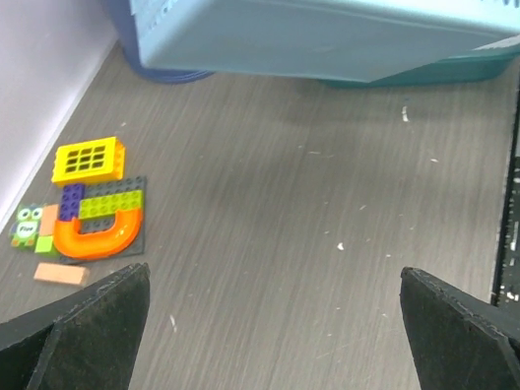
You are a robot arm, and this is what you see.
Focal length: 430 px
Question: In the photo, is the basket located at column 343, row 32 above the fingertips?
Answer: Yes.

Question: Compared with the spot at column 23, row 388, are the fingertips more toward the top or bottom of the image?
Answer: The fingertips are nearer the top of the image than the spot at column 23, row 388.

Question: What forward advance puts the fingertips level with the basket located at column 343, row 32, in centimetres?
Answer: About 22.3cm along the axis.

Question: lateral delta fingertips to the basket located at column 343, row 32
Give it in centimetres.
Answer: Close to 4.8cm to the right.

